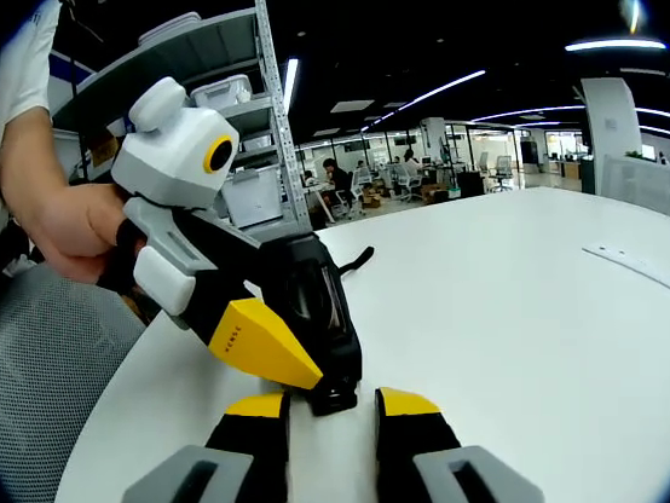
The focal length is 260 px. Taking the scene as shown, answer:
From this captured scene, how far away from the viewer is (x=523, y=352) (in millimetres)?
119

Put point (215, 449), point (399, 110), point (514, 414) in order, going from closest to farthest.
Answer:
point (215, 449) → point (514, 414) → point (399, 110)

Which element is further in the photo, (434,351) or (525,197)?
(525,197)

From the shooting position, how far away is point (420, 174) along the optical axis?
485.1cm

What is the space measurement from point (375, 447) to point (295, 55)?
3485 millimetres

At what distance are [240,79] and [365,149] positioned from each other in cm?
488.0

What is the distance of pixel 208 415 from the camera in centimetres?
12.4

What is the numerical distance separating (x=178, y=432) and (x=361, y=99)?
547.5 cm

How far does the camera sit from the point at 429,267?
27.2 cm

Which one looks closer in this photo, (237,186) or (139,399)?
(139,399)

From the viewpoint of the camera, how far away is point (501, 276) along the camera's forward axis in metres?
0.214

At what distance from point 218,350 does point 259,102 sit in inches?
40.99

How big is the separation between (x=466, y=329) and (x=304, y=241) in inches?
4.98

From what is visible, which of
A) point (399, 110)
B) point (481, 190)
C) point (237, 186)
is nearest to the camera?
point (237, 186)

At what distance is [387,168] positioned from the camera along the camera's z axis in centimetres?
522.6

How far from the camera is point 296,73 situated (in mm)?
2882

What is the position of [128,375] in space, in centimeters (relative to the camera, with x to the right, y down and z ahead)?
(-20.4, 11.7, 16.7)

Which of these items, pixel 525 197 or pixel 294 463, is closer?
pixel 294 463

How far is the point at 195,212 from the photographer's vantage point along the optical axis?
16.4 centimetres

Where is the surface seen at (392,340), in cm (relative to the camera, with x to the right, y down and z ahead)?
(4.1, 6.2, 16.9)

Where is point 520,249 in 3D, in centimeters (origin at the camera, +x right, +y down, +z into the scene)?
(23.3, -0.7, 26.0)

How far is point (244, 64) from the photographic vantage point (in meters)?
1.258

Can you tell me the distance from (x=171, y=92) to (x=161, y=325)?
282 mm
